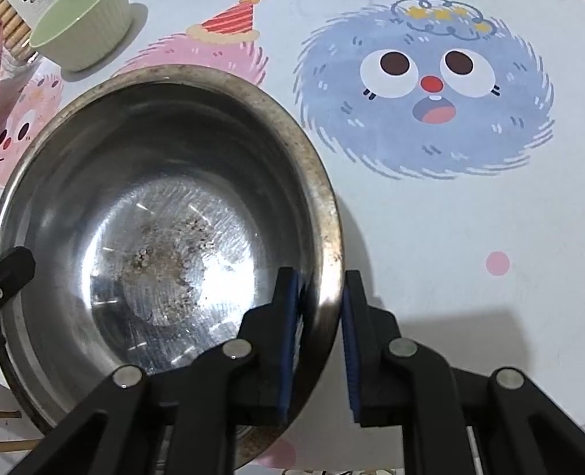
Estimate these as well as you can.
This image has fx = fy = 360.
Prompt: Which lies at the greater depth: the spot at (239, 361) or the steel bowl at (165, 225)?
Response: The steel bowl at (165, 225)

Prompt: Please report the distance between the lens and the spot at (116, 20). Answer in m.
Response: 0.26 m

Prompt: How far off is the spot at (260, 247) from whoever took this picture? Answer in m.
Response: 0.17 m

Prompt: which is nearer, the spot at (474, 48) or the spot at (130, 85)
Response: The spot at (130, 85)

Prompt: Does the spot at (148, 284) lie beyond 0.09 m of the camera? Answer yes or no.
Response: Yes

Prompt: How far into the scene is the spot at (479, 219), counting from the camera? Answer in m.
Response: 0.17 m

